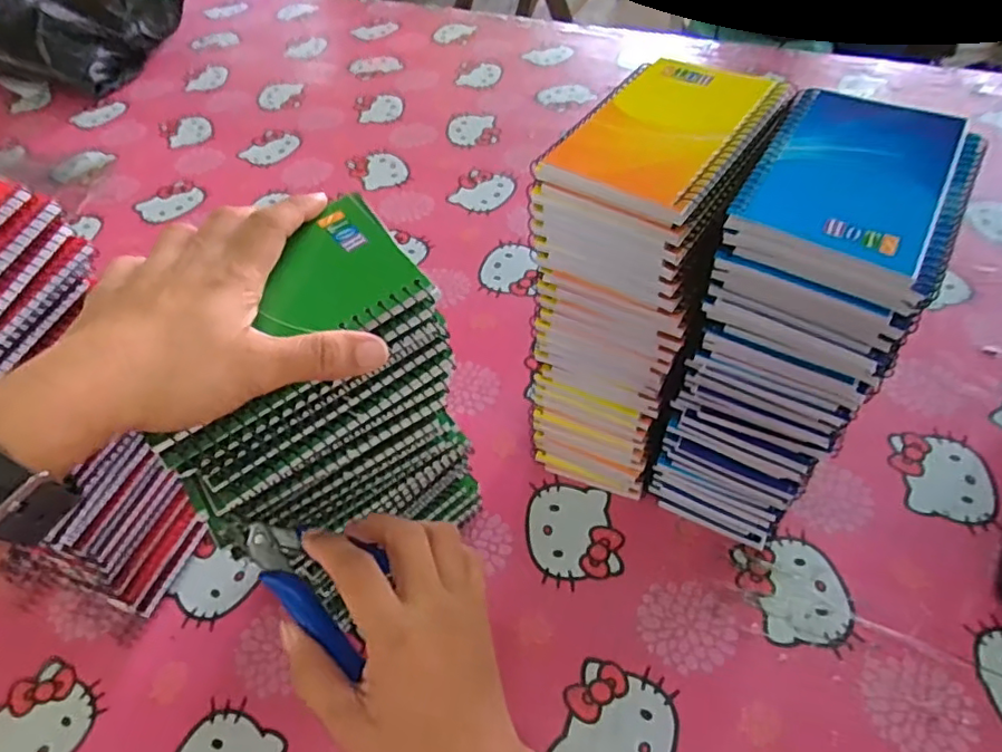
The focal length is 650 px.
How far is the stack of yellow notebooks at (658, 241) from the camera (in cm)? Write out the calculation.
Edges: (693, 62), (541, 465)
True size ≈ 30.6 cm
Size in pixels = √((693 − 541)² + (465 − 62)²) = 431 px
Depth = focal length × true size / size in pixels = 650 × 30.6 / 431 = 46.1 cm
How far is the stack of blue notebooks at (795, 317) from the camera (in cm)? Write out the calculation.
Edges: (886, 102), (739, 543)
True size ≈ 30.6 cm
Size in pixels = √((886 − 739)² + (543 − 102)²) = 465 px
Depth = focal length × true size / size in pixels = 650 × 30.6 / 465 = 42.8 cm
